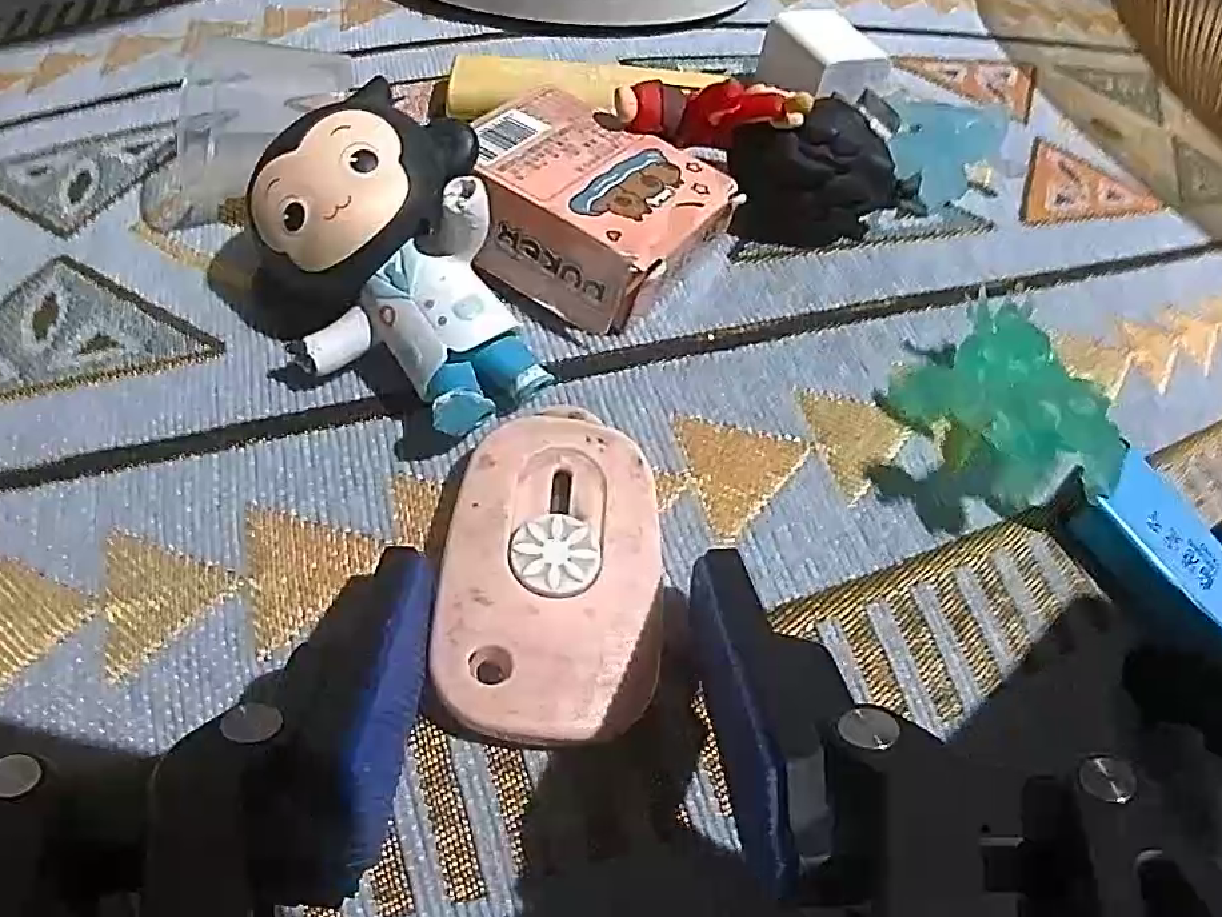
> Would it be accurate to say the white cube seen at (819, 51) is farther from the camera than the pink oval cutter?
yes
> If the white cube seen at (819, 51) were pushed to the left in the image, would it end up nearer the photo's centre?
yes
> For an observer way out past the white cube seen at (819, 51) and the pink oval cutter, facing the camera, which would be the foreground object, the pink oval cutter or the white cube seen at (819, 51)?
the white cube
> Turning the picture 90 degrees anticlockwise into portrait, which half would hold the white cube seen at (819, 51), the bottom or top?
top
